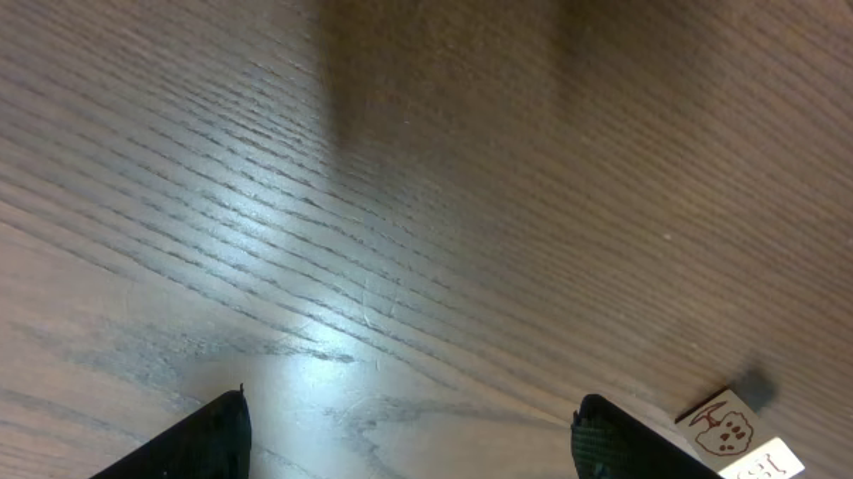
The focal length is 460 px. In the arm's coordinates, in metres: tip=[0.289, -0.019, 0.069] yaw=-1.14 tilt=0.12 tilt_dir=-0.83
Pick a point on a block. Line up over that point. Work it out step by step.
Block: pixel (740, 447)
Going straight down, the gripper lands at: (385, 256)
Gap right in the image ~ 0.148 m
Gap up in the image ~ -0.082 m
Image right, in the arm's axes = (cos(yaw), sin(yaw)) = (cos(-1.14), sin(-1.14)) = (0.418, -0.909)
Image up, in the arm's axes = (-sin(yaw), cos(yaw)) = (0.909, 0.418)
Move = gap right * image right + gap up * image up = 0.148 * (0.418, -0.909) + (-0.082) * (0.909, 0.418) = (-0.013, -0.169) m
New position = tip + move = (0.289, -0.019) + (-0.013, -0.169) = (0.276, -0.188) m
Distance to move = sqrt((-0.013)**2 + (-0.169)**2) = 0.169 m
Lined up already (within 0.02 m)? 0.169 >= 0.02, so no
